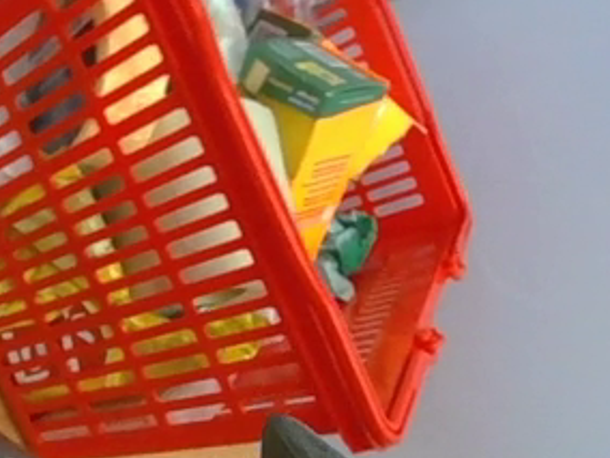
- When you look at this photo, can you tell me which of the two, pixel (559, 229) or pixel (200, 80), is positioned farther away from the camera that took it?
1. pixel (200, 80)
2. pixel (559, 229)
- 2
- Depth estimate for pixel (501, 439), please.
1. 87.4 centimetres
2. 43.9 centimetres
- 1
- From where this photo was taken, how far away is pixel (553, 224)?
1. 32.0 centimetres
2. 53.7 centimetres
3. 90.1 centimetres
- 3
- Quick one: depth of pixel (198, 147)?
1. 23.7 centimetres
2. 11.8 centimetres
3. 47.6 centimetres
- 3
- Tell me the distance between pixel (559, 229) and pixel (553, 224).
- 0.7 centimetres
